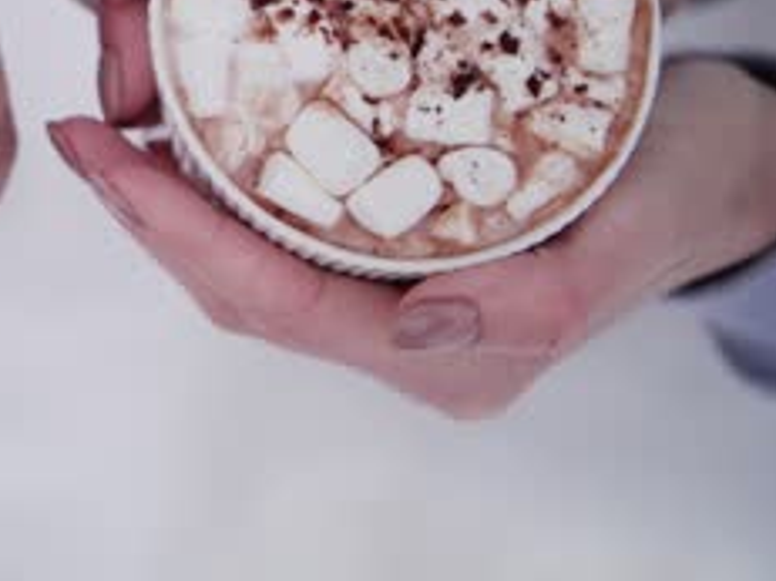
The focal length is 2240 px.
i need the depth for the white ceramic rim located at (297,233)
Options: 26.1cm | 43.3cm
43.3cm
